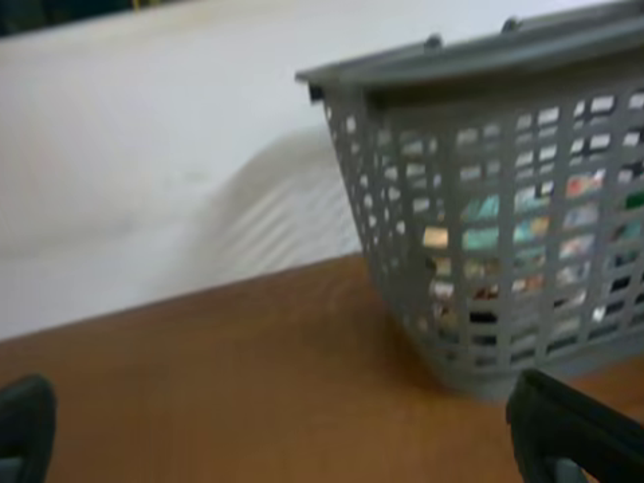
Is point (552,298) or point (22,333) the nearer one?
point (552,298)
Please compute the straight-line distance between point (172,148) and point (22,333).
36.6 centimetres
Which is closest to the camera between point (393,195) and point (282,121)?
point (393,195)
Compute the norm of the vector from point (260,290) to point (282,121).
23.8 centimetres
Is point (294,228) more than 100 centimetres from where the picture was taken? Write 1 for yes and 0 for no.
0
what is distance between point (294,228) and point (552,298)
39.1 centimetres
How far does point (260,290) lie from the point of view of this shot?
62.4 centimetres
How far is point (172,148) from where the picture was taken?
57.4 centimetres
